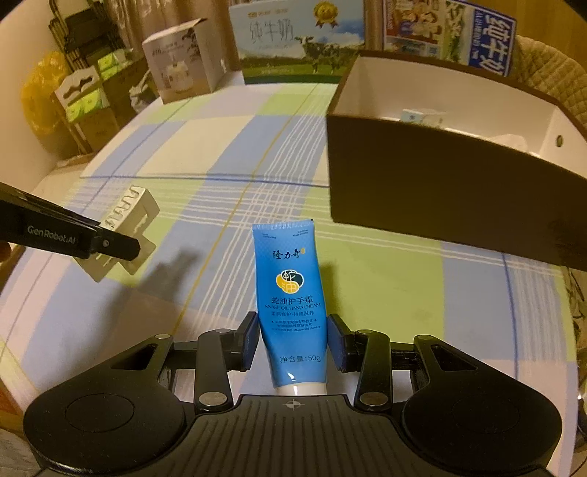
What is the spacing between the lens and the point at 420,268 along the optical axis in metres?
0.23

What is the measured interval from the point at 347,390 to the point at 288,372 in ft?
0.25

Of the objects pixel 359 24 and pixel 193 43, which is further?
pixel 193 43

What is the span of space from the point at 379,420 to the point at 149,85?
1353 mm

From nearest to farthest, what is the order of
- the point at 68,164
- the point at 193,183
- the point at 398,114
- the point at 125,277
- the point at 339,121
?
1. the point at 339,121
2. the point at 125,277
3. the point at 193,183
4. the point at 398,114
5. the point at 68,164

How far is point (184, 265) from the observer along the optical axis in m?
0.26

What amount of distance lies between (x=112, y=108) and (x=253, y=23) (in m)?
0.87

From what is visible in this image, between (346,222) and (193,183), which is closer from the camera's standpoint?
(346,222)

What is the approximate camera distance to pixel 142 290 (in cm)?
25.1

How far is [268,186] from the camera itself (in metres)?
0.32

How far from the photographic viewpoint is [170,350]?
0.08m

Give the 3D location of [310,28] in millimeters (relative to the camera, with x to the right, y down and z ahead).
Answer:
(34, -437, 396)

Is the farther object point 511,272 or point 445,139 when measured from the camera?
point 511,272

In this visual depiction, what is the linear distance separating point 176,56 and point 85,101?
2.560 ft

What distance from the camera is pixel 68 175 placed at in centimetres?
104.1

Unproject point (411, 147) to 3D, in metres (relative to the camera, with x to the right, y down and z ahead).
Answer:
(0.087, -0.078, 0.176)

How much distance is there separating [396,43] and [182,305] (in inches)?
23.79

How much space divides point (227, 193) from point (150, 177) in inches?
6.17

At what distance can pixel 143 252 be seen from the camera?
213 millimetres

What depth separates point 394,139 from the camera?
17.6 centimetres

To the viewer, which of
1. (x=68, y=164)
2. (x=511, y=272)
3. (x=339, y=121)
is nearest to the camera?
(x=339, y=121)

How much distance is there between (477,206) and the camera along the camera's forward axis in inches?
7.65

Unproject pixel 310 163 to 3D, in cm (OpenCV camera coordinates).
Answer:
(2.3, -11.5, 33.5)
